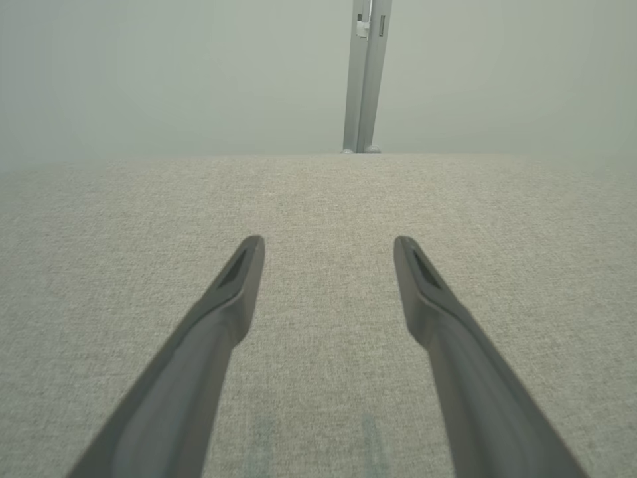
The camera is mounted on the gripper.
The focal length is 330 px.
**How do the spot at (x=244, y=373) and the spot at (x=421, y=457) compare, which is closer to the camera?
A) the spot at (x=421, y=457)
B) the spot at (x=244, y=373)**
A)

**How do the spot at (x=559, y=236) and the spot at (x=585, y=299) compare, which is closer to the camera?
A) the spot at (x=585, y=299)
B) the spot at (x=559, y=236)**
A)

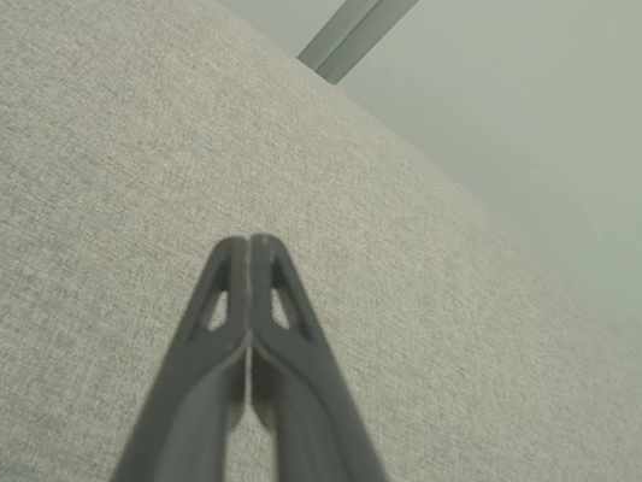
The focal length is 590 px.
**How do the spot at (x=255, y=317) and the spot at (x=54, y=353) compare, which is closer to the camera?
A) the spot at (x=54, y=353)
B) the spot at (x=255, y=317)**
B)

